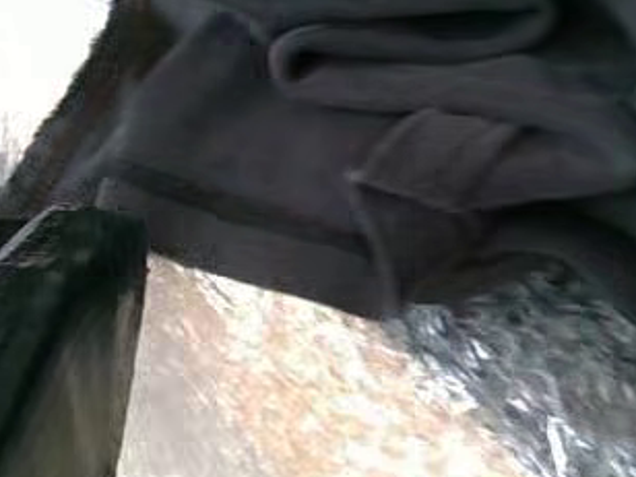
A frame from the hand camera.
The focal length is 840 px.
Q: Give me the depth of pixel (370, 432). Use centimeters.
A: 18.9 centimeters
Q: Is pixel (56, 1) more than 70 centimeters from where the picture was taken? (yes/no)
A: no
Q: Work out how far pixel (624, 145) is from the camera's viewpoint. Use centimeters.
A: 13.2 centimeters
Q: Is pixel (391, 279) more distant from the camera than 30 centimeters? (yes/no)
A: no
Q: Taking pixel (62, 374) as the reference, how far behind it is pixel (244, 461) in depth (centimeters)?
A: 14.4 centimeters
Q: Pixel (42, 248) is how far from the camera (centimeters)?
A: 8.1 centimeters
